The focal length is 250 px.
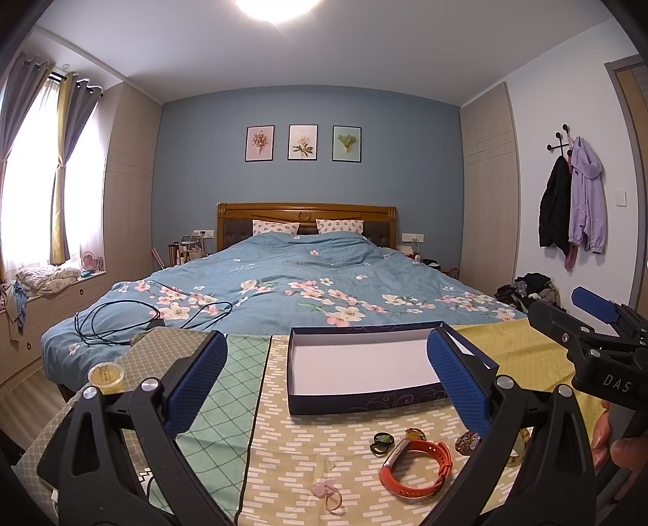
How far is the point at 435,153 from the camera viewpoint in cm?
240.0

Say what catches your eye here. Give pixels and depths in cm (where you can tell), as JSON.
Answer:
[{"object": "orange watch", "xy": [417, 465], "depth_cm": 16.7}, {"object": "bed", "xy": [304, 291], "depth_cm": 85.1}, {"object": "pink hair tie", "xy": [328, 492]}, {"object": "small yellow-lidded tub", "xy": [106, 374]}, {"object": "open dark-blue box", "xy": [365, 401], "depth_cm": 25.4}]

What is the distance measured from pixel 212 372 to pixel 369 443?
8.17 inches

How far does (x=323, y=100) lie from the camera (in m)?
2.267

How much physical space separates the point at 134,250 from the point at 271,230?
1.564 m

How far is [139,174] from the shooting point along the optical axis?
2027 millimetres

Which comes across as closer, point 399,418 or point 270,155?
point 399,418

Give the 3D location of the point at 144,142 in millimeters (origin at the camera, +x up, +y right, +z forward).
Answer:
(1319, -2027, 1987)

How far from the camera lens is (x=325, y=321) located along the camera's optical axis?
25.76 inches

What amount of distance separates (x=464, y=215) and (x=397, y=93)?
5.192 feet

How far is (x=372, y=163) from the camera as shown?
94.52 inches

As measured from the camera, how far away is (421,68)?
169.3 centimetres

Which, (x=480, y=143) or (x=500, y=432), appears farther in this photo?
(x=480, y=143)

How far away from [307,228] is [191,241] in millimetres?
1272

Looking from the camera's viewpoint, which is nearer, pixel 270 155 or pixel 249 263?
pixel 249 263

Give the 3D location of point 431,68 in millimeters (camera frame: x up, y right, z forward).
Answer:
(1788, 970, 1658)

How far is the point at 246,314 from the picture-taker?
0.656 m

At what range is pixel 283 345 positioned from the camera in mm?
416
